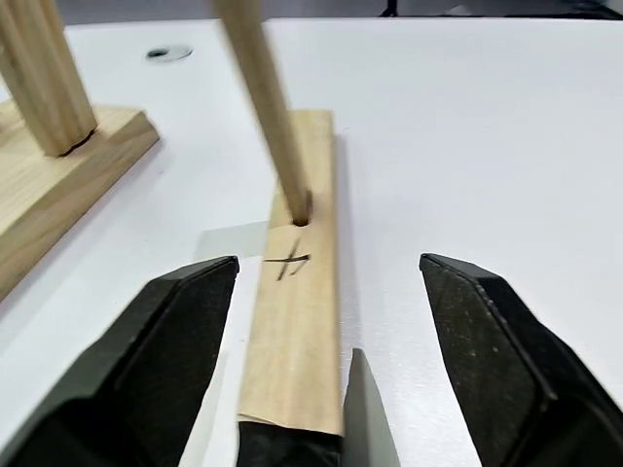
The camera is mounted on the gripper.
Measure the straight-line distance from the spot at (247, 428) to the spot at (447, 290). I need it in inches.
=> Around 3.3 inches, point to point.
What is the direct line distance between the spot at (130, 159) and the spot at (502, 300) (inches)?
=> It's about 10.5 inches.
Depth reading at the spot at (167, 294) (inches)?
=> About 2.6 inches.
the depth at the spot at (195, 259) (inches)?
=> The camera is 6.9 inches from the spot at (195, 259).
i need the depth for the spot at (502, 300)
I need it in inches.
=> Its depth is about 2.5 inches.
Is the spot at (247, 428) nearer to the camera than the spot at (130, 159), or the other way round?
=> The spot at (247, 428) is nearer.
